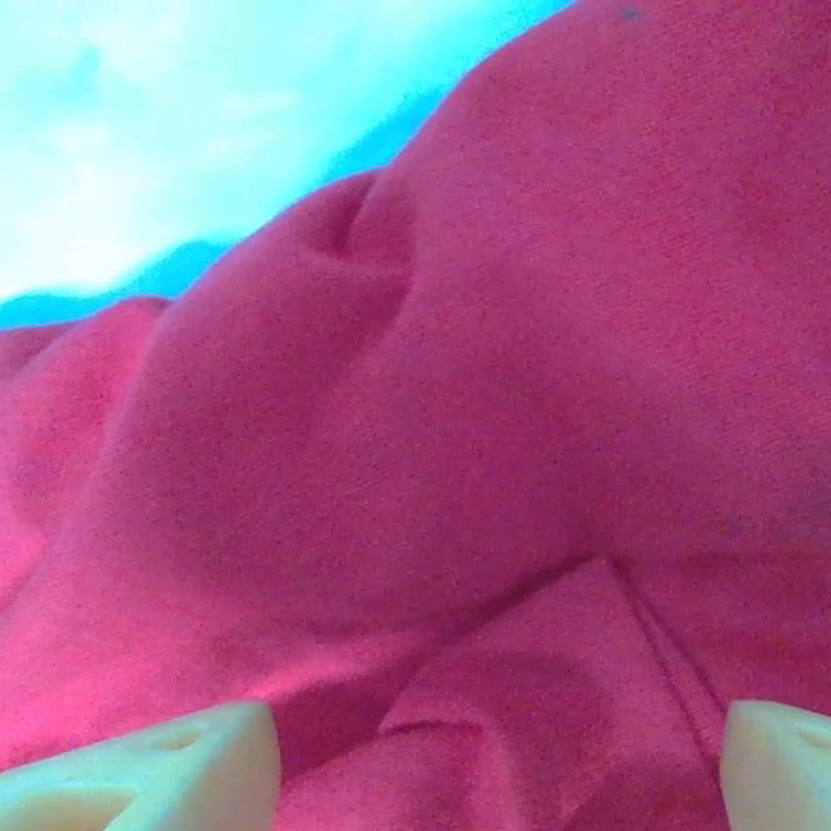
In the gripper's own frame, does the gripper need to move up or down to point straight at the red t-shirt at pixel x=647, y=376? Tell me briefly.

Shift up.

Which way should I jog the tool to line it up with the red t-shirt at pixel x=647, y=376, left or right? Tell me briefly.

Easy: right.

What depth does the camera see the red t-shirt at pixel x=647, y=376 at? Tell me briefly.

The red t-shirt at pixel x=647, y=376 sits about 10.2 centimeters away.

